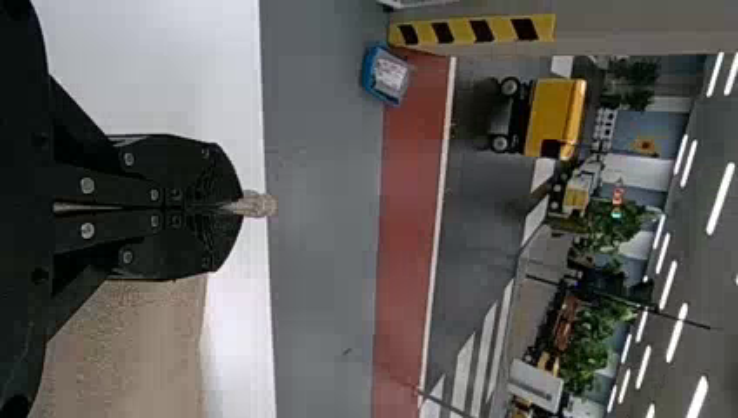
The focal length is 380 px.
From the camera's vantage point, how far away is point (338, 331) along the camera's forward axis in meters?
2.107

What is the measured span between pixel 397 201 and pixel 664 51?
5.169 ft

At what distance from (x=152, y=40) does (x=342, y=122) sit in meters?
1.510

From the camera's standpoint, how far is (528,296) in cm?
730.6

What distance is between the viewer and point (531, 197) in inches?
239.07

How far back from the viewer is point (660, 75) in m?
10.394

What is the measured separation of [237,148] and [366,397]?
2548 mm

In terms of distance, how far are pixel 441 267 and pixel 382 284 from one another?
1021mm

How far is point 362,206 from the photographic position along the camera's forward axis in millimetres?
2081

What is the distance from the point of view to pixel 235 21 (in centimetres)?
36.7

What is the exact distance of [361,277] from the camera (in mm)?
2209

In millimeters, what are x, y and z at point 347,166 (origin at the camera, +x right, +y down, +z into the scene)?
(-109, -206, 1893)

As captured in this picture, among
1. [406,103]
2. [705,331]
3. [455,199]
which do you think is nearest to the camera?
[406,103]

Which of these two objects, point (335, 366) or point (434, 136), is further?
point (434, 136)

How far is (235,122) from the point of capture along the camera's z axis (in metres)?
0.389

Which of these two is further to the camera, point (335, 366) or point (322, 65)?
point (335, 366)

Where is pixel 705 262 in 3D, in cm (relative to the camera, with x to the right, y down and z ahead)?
(549.0, 89.2, 608.5)

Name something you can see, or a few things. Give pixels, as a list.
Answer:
- towel (131, 338)
